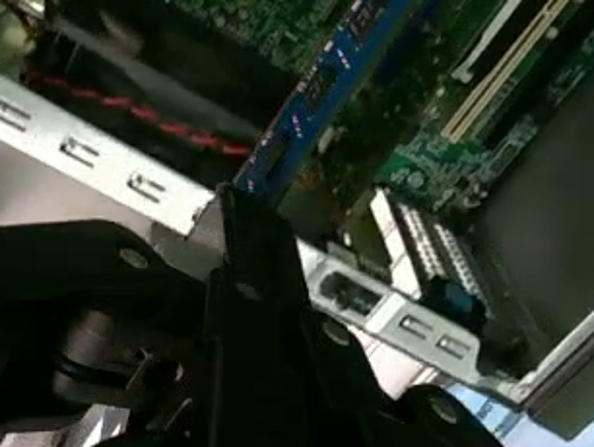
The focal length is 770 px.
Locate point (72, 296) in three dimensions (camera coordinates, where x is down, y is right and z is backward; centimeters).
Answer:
(1.0, -3.0, -10.1)

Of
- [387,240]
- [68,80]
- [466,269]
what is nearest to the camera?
[68,80]

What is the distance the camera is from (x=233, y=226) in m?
0.146

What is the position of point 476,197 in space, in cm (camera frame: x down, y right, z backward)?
(-1.2, 8.9, -40.8)

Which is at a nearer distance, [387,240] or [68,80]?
[68,80]

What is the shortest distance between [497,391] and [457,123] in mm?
145

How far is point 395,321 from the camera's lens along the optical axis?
252 millimetres

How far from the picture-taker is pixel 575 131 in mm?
372

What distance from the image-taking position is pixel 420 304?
0.831 ft

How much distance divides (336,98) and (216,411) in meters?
0.102

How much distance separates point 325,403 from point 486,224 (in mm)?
307

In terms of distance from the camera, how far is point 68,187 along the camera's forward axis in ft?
1.320

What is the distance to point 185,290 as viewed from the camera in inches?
4.63

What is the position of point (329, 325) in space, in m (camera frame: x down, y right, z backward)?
(0.017, 0.005, -0.132)

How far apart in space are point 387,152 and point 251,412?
9.40 inches

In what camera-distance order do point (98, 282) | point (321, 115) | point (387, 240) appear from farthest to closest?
point (387, 240) → point (321, 115) → point (98, 282)

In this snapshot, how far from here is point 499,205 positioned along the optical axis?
0.398 meters

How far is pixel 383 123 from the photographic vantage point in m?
0.337

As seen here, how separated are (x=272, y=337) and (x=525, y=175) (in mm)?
305

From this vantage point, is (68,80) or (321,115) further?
(68,80)

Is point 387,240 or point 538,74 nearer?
point 387,240

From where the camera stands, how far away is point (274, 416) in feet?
0.298

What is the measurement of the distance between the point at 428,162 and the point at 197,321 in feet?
0.973
